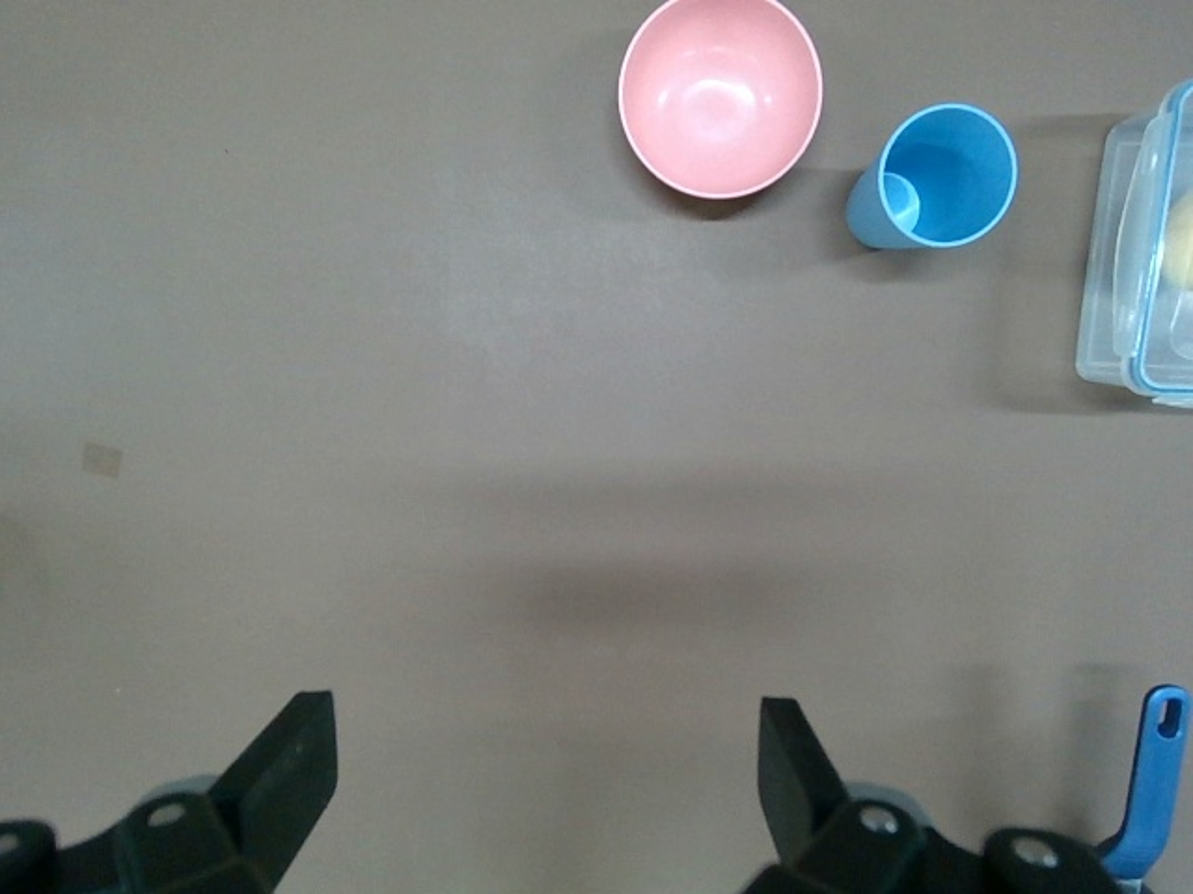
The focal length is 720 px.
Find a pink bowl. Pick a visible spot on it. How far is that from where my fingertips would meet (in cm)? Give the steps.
Where the fingertips would meet: pixel (553, 712), depth ≈ 16.4 cm
Pink bowl: pixel (720, 95), depth ≈ 51.2 cm
Forward = object depth - fingertip depth = 51.2 - 16.4 = 34.8 cm
Right of the fingertips ≈ 9.6 cm
Down from the fingertips ≈ -31.3 cm
Total distance = √(forward² + right² + down²) = √(34.8² + 9.6² + (-31.3)²) = 47.8 cm
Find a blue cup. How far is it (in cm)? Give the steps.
Location: (931, 177)
Edges: (932, 107), (932, 248)
Size in pixels = 248 - 107 = 141 px
Physical size ≈ 9.4 cm
Depth = focal length · physical size / size in pixels = 720 · 9.4 / 141 = 48.0 cm
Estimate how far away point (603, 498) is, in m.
0.566
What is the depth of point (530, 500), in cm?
56.7
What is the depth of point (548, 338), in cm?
55.0
